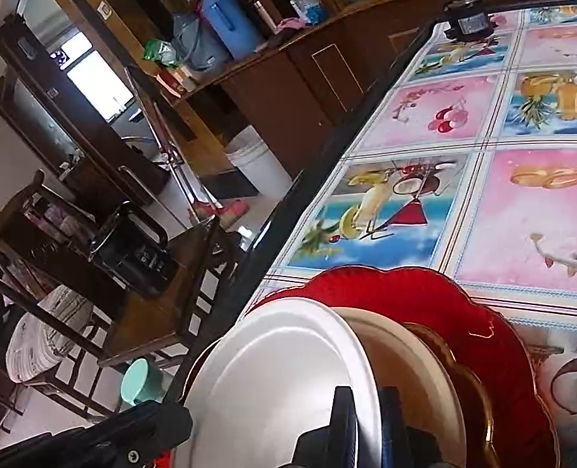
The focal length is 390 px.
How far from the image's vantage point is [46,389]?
1.51 metres

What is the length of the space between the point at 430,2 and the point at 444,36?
2.492ft

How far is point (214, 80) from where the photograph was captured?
164.7 centimetres

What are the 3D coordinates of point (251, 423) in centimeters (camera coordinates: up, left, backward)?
(-9.0, 2.1, -17.3)

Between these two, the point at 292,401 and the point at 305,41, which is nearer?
the point at 292,401

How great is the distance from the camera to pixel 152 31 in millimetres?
1813

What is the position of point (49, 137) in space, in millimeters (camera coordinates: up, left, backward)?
(1183, 2742, -3745)

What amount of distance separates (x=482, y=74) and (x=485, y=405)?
377mm

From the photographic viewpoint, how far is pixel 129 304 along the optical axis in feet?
3.73

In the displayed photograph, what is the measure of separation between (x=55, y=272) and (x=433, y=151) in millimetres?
1108

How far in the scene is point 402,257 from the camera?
0.25 meters

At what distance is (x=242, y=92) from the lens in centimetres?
165.2

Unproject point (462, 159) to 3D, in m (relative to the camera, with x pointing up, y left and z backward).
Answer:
(0.063, -0.135, -0.285)

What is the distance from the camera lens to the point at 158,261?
105.5 cm

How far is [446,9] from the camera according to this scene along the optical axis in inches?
17.87

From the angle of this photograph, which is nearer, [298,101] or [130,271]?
[130,271]

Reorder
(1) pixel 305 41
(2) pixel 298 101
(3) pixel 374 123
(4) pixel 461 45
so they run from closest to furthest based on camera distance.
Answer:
(3) pixel 374 123 < (4) pixel 461 45 < (1) pixel 305 41 < (2) pixel 298 101

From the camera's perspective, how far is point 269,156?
6.287 feet

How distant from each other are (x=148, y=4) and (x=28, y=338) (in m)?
1.73

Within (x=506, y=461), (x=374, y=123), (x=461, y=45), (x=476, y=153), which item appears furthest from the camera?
(x=461, y=45)

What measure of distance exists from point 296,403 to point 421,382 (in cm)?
6.5

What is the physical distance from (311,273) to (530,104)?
24.5 centimetres

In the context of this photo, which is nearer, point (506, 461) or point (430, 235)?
point (506, 461)
